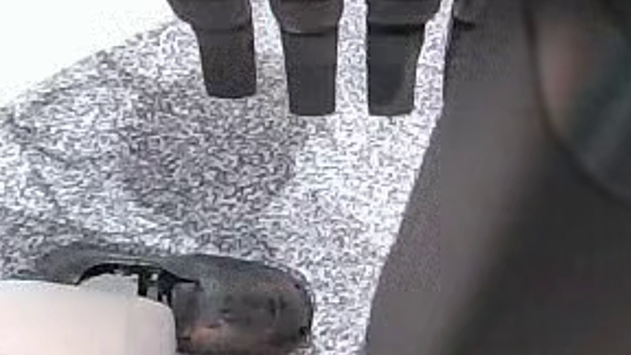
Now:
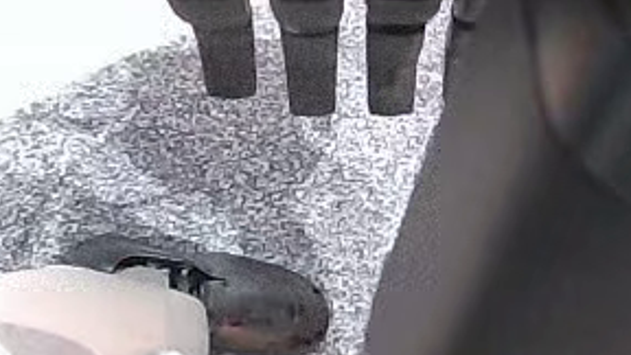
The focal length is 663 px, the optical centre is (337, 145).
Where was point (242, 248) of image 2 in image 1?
[216, 247]
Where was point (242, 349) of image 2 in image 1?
[224, 351]
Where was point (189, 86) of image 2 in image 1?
[149, 84]
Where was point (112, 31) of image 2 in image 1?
[64, 34]
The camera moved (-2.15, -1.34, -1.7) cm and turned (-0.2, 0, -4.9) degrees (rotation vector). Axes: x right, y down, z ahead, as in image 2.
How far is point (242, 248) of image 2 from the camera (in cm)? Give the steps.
Match in image 1: (216, 247)
Lens distortion: small
Corrected for the turn = (216, 247) rotated by (0.2, 0, 4.9) degrees = (208, 234)
Shift in x = 208 - 242 = -34 px
Pixels from centre = 208 - 337 = -129 px
Depth = (focal length × move right - pixels from centre × move ahead) / shift = (663 × (-2.15) - (-129) × (-1.7)) / (-34) = (-1425.45 - 219.3) / (-34) = -1644.75 / (-34) = 48.4 cm
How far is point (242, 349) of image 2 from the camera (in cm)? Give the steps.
Match in image 1: (224, 351)
Lens distortion: small
Corrected for the turn = (224, 351) rotated by (0.2, 0, 4.9) degrees = (207, 338)
Shift in x = 207 - 242 = -35 px
Pixels from centre = 207 - 337 = -130 px
Depth = (focal length × move right - pixels from centre × move ahead) / shift = (663 × (-2.15) - (-130) × (-1.7)) / (-35) = (-1425.45 - 221) / (-35) = -1646.45 / (-35) = 47.0 cm
